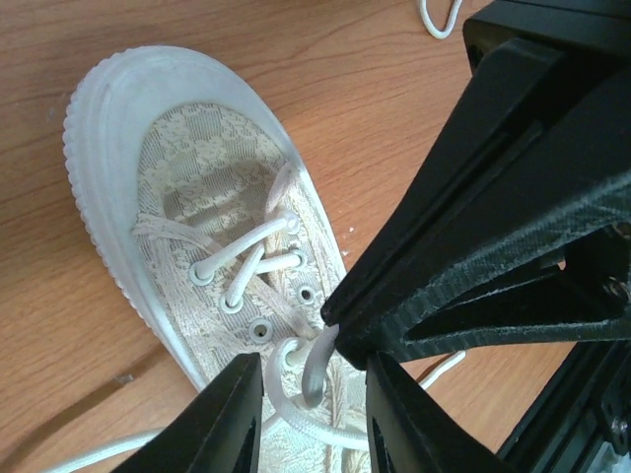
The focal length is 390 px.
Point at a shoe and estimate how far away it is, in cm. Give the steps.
Position in the image: (200, 206)
Edge pixels: (143, 317), (325, 215)
Size in the image = √((325 − 143)² + (317 − 215)²) = 209 px
Actual size ≈ 8.8 cm
Depth = focal length × actual size / size in the image = 390 × 8.8 / 209 = 16.4 cm
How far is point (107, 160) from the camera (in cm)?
13.4
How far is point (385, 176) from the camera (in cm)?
25.8
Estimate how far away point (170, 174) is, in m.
0.150
